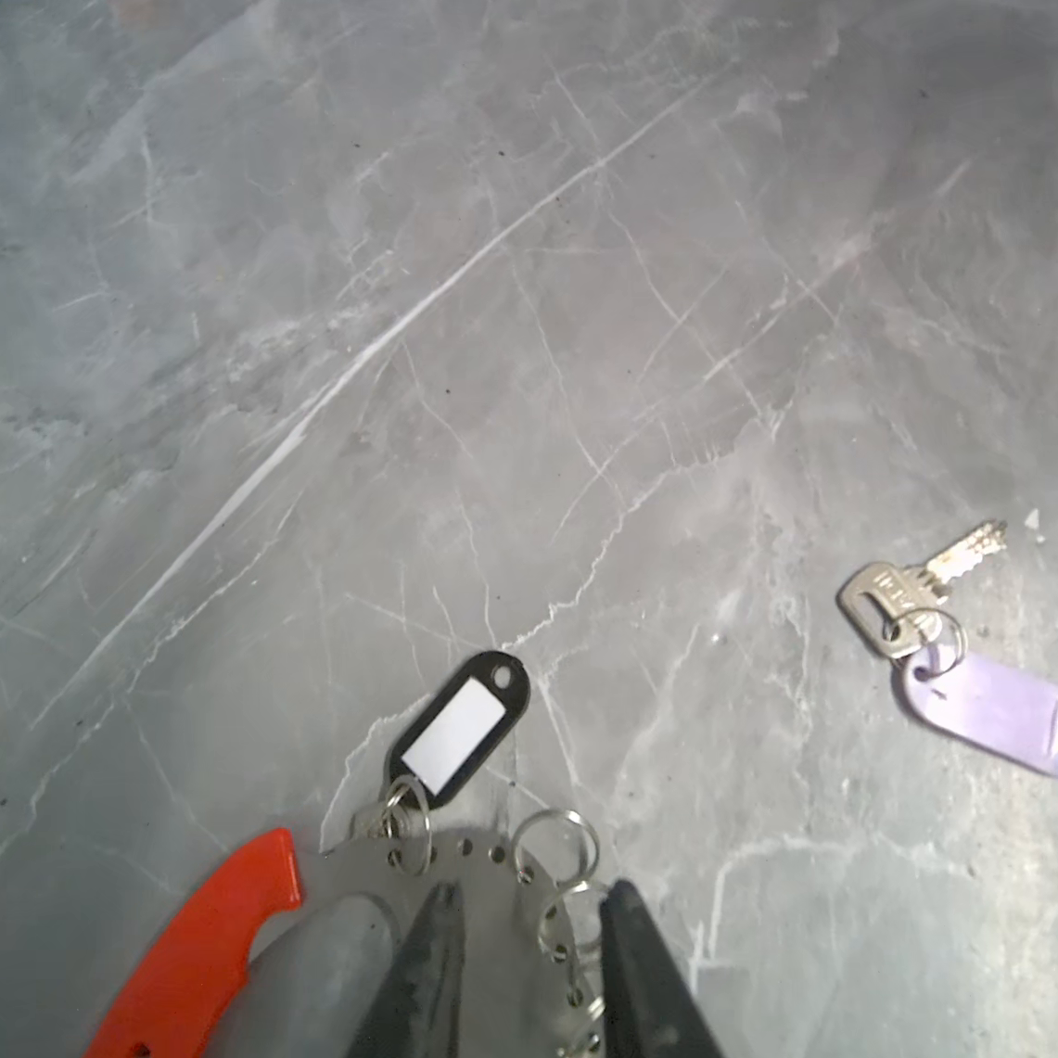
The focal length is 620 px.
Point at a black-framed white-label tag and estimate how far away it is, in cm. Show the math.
Pixel: (468, 720)
Edges: (431, 702), (490, 751)
Apparent size = sqrt((490 - 431)^2 + (751 - 702)^2) = 77 px
Real size ≈ 2.2 cm
Distance = focal length * real size / apparent size = 620 * 2.2 / 77 = 17.7 cm
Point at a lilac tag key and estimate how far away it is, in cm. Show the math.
Pixel: (987, 701)
Edges: (984, 747), (1016, 669)
Apparent size = sqrt((1016 - 984)^2 + (747 - 669)^2) = 84 px
Real size ≈ 2.2 cm
Distance = focal length * real size / apparent size = 620 * 2.2 / 84 = 16.2 cm
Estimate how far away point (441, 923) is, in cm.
9.1
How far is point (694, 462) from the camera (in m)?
0.20
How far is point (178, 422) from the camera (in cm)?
22.7
